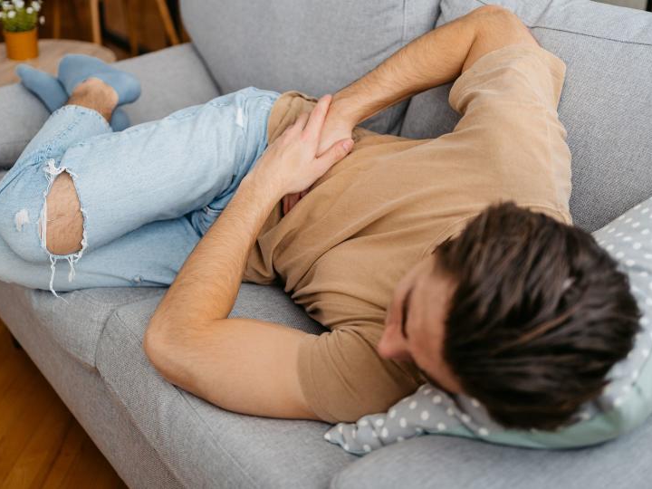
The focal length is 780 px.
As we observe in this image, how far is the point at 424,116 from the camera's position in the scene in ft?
4.96

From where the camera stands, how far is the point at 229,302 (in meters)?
1.15

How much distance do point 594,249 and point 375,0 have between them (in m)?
0.87

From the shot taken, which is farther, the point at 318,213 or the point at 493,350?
the point at 318,213

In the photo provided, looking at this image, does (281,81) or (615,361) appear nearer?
(615,361)

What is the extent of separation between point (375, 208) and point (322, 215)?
11 centimetres

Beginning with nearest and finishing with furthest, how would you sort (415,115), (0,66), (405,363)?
(405,363), (415,115), (0,66)

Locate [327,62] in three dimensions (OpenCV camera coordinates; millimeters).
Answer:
(3, -381, 1637)

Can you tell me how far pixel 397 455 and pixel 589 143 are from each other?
0.63 m

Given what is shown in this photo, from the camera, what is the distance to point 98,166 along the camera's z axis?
4.32 feet

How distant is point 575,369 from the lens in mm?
787

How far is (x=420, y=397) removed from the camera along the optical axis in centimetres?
96

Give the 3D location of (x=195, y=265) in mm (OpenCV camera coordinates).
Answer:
(-198, 32, 1173)

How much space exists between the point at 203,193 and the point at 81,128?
0.91 feet

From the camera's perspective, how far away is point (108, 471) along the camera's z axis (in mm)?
1582

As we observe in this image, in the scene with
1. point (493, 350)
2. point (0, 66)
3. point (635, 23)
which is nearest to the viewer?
point (493, 350)

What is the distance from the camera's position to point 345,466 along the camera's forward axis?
0.97 metres

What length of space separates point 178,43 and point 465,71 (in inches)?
87.9

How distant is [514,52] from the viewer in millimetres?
1284

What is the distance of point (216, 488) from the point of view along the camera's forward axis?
1035mm

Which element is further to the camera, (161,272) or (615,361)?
(161,272)

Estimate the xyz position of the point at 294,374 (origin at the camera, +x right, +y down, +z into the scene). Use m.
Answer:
(-0.04, 0.17, 1.04)

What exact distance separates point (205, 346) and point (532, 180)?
1.68ft
